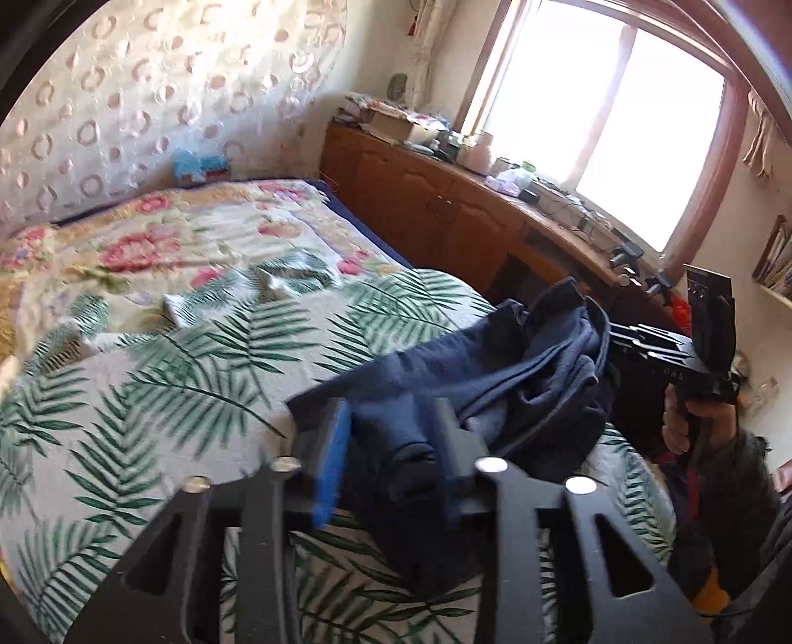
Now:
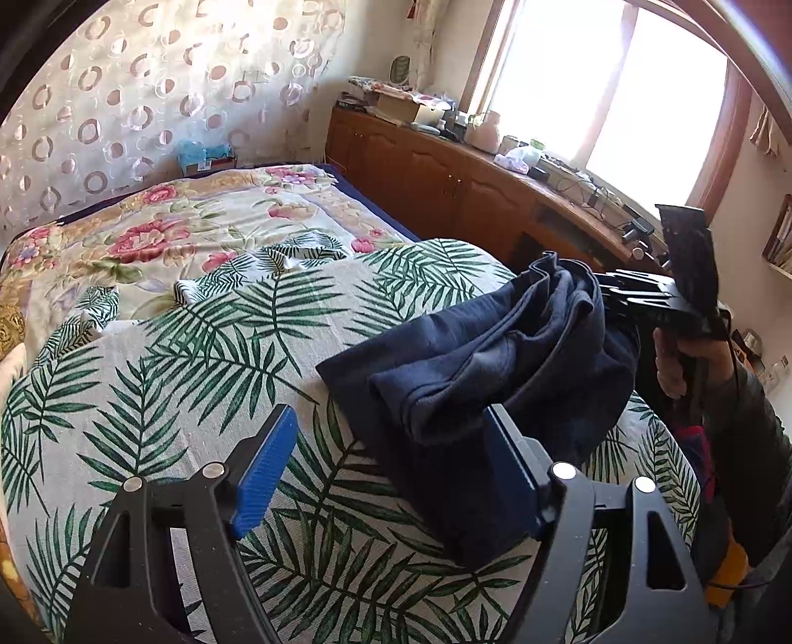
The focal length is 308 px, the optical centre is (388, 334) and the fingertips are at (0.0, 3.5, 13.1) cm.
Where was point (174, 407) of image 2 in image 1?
[153, 433]
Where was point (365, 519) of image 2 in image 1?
[324, 547]
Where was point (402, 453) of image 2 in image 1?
[361, 488]
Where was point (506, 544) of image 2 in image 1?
[460, 578]
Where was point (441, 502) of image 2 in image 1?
[396, 535]
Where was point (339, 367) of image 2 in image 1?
[305, 405]
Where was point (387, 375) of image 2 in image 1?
[354, 411]
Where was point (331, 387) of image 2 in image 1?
[298, 422]
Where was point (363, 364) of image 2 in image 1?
[329, 401]
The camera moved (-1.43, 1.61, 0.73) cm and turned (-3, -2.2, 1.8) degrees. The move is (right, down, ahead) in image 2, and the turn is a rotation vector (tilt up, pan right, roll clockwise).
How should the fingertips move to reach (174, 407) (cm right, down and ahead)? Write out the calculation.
Same point in image 1: (153, 433)
Lens distortion: too large to triangulate
Depth by eye ≈ 14.6 cm
Right of the camera ≈ -12.7 cm
Down from the camera ≈ 4.3 cm
Offset = (right, down, depth) - fingertips = (-12.7, 4.3, 14.6) - (0.0, 3.5, 13.1) = (-12.7, 0.8, 1.5) cm
Would closing now pinch that exact spot? no
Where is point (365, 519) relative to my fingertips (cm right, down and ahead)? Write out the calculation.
Same point in image 1: (324, 547)
Lens distortion: too large to triangulate
Depth by eye ≈ 13.7 cm
Right of the camera ≈ -1.2 cm
Down from the camera ≈ 9.5 cm
Offset = (right, down, depth) - fingertips = (-1.2, 9.5, 13.7) - (0.0, 3.5, 13.1) = (-1.2, 6.0, 0.6) cm
Would closing now pinch that exact spot? no
